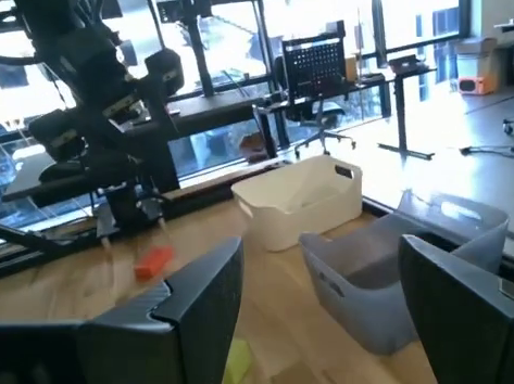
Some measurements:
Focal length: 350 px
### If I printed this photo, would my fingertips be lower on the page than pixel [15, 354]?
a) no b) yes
a

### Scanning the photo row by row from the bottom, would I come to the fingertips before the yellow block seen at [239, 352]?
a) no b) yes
a

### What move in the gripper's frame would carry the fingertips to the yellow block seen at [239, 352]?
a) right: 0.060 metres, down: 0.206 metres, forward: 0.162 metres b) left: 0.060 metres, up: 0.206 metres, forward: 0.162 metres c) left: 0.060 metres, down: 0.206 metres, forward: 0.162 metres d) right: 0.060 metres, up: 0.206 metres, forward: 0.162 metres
c

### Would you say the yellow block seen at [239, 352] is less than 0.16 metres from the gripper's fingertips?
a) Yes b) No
b

